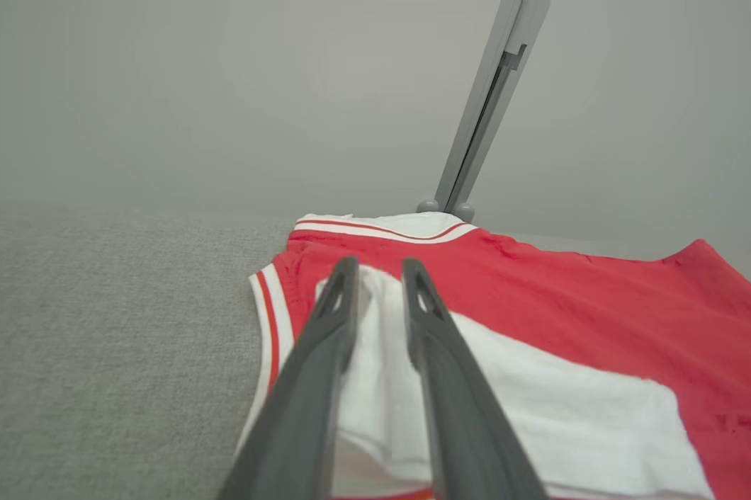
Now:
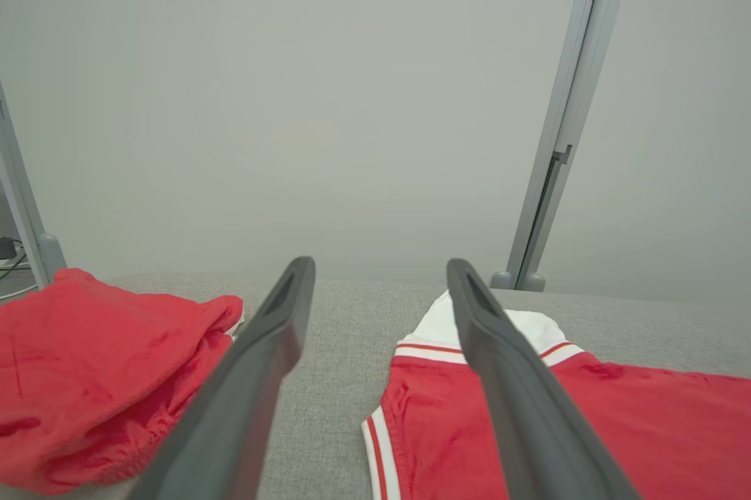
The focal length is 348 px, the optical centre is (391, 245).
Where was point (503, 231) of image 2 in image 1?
[434, 152]
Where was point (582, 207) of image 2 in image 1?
[525, 128]
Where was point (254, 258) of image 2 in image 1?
[95, 177]
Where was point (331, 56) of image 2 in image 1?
out of view
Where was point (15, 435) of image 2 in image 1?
out of view
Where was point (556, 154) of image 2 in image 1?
[506, 56]
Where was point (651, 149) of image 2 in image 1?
[610, 63]
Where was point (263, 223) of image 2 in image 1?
[100, 125]
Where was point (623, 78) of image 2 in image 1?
out of view
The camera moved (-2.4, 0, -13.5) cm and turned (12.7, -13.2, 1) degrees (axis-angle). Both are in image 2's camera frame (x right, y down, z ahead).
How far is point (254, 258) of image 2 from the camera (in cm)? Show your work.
Same point in image 1: (95, 177)
Lens distortion: too large to triangulate
Depth by eye ≈ 72.3 cm
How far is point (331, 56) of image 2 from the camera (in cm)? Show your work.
Same point in image 1: out of view, so can't triangulate
Depth by eye ≈ 55.9 cm
